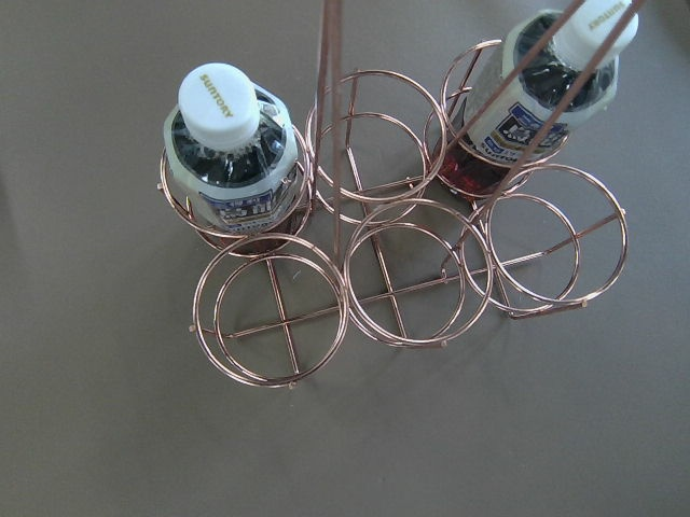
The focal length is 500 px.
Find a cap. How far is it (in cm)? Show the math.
Location: (217, 97)
Edges: (184, 121), (253, 91)
Size in the image = √((253 - 184)² + (121 - 91)²) = 75 px
True size ≈ 2.9 cm
Distance = focal length × true size / size in the image = 500 × 2.9 / 75 = 19.3 cm
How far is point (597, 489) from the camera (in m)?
0.381
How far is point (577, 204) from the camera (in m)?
0.426
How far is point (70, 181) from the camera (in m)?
0.404
